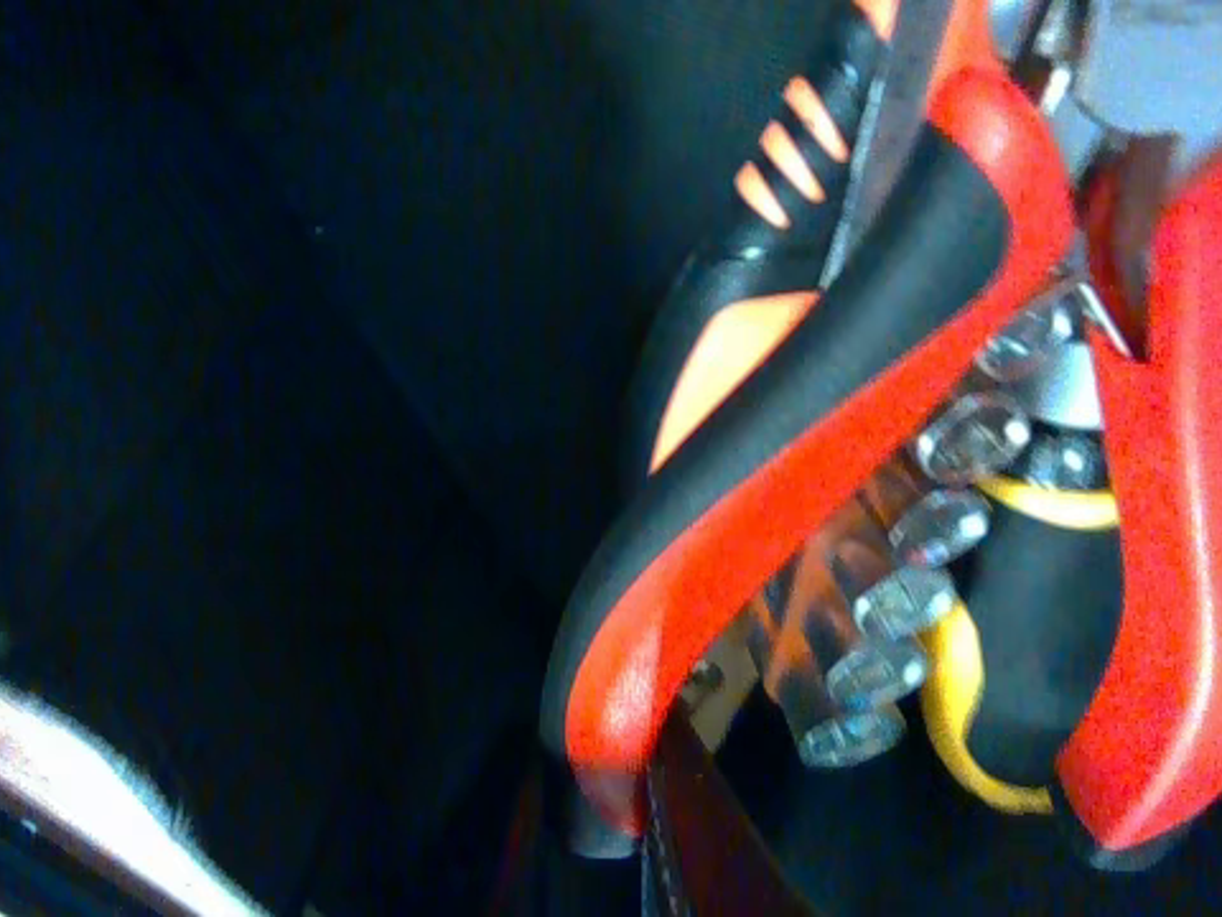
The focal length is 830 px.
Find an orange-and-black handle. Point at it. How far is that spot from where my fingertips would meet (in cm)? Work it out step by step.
Where the fingertips would meet: at (594, 752), depth ≈ 9.5 cm
Orange-and-black handle: at (966, 243), depth ≈ 6.0 cm
Ahead = object depth - fingertip depth = 6.0 - 9.5 = -3.5 cm
Right of the fingertips ≈ 2.8 cm
Down from the fingertips ≈ -5.0 cm
Distance = √(ahead² + right² + down²) = √((-3.5)² + 2.8² + (-5.0)²) = 6.7 cm
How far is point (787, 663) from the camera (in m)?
0.11
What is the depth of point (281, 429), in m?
0.10
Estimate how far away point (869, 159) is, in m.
0.08
